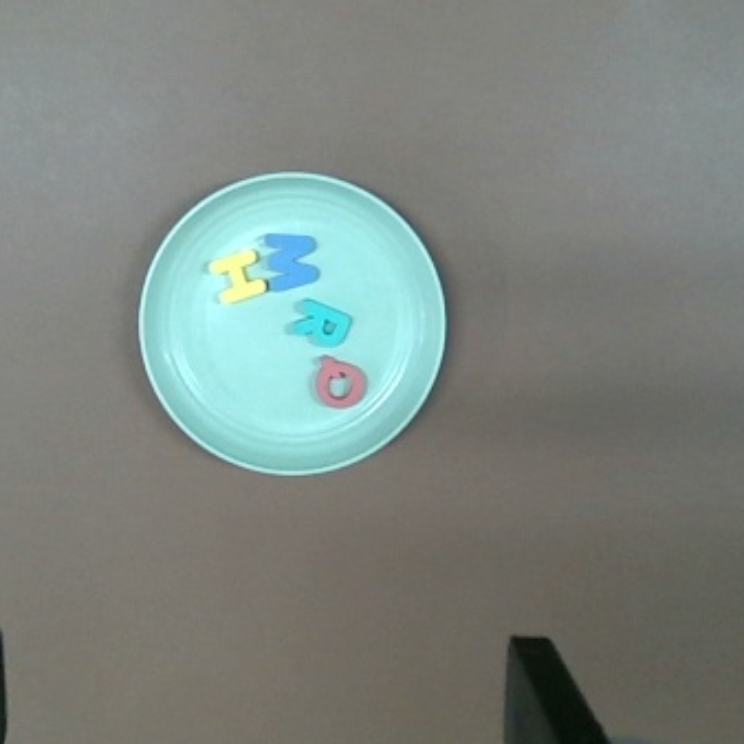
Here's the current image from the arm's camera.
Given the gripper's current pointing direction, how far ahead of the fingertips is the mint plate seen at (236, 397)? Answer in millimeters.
roughly 425 mm
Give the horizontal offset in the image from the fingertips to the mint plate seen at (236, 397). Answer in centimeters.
4.1 cm to the left
